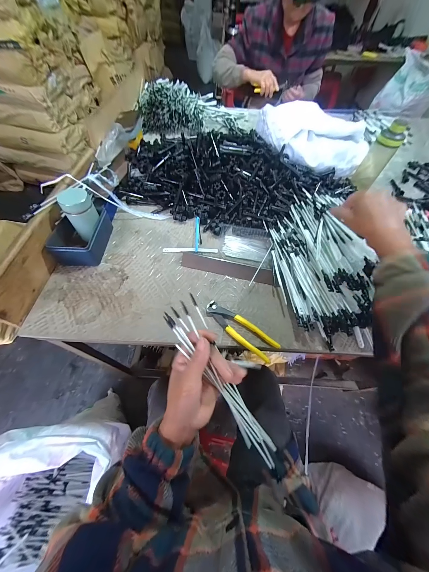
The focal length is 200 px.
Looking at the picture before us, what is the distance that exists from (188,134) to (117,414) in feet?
4.546

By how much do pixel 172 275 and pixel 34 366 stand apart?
1.315m

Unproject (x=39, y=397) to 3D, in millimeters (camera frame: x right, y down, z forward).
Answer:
(-976, 620, 1142)

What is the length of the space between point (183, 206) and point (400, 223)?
1.614 feet

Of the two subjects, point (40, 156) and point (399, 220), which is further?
point (40, 156)

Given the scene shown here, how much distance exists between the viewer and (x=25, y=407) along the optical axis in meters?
1.121

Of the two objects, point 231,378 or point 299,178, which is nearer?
point 231,378

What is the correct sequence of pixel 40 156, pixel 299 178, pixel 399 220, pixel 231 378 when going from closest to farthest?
pixel 231 378
pixel 399 220
pixel 299 178
pixel 40 156

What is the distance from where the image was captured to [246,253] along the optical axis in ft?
1.797

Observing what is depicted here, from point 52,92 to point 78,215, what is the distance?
2.071 metres

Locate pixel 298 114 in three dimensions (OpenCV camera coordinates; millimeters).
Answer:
(292, -594, 707)

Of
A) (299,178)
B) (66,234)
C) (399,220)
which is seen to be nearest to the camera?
(399,220)

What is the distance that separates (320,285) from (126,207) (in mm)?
579

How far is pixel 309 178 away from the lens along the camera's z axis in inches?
25.33

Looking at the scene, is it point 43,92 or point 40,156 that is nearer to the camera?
point 43,92

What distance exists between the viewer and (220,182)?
0.628 meters

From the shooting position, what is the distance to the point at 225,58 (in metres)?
1.138

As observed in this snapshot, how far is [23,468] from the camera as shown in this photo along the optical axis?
478 mm

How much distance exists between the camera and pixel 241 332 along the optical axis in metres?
0.418

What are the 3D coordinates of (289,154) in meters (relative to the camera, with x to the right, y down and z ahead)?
(0.256, -0.446, 0.694)

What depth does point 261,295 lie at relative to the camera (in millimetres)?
477

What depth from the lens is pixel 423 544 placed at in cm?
16.7

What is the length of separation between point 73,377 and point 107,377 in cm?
21.3
